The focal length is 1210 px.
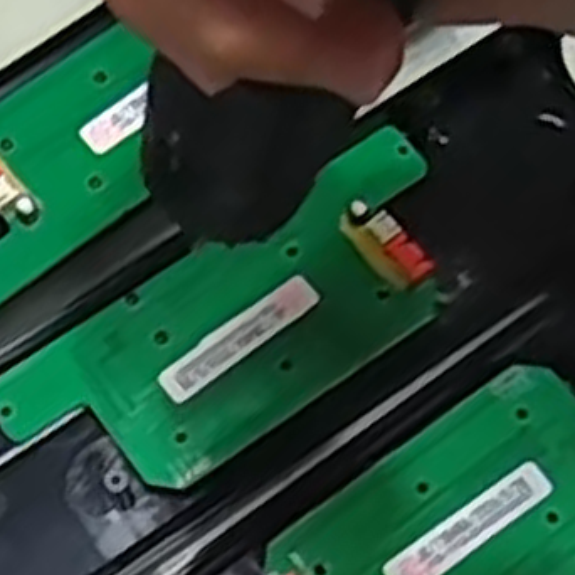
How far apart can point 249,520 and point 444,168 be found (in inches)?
4.63

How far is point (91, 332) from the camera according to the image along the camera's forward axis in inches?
12.86

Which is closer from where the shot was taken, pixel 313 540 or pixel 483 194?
pixel 313 540

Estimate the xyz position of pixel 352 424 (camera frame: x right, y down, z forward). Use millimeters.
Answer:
(17, 37, 324)

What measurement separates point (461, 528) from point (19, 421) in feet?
0.391

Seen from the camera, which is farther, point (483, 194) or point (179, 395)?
point (483, 194)

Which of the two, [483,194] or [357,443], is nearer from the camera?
[357,443]

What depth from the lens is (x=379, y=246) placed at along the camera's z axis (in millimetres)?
334

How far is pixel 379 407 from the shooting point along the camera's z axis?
0.327m

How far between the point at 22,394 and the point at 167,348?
40 millimetres

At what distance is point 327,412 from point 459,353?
4.0 centimetres

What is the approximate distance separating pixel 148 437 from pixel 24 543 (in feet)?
0.139

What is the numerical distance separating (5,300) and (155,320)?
4.1 cm

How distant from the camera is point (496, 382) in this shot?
0.322m

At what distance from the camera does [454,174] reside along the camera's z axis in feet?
1.167

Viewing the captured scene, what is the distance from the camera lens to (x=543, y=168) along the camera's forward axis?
13.96 inches

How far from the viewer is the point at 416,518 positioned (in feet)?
1.007

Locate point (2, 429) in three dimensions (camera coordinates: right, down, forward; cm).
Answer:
(-7.5, 3.8, 31.7)

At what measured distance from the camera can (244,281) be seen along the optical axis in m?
0.334

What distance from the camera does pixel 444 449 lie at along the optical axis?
12.37 inches

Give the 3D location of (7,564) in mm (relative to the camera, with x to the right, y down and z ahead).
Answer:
(-73, 72, 308)
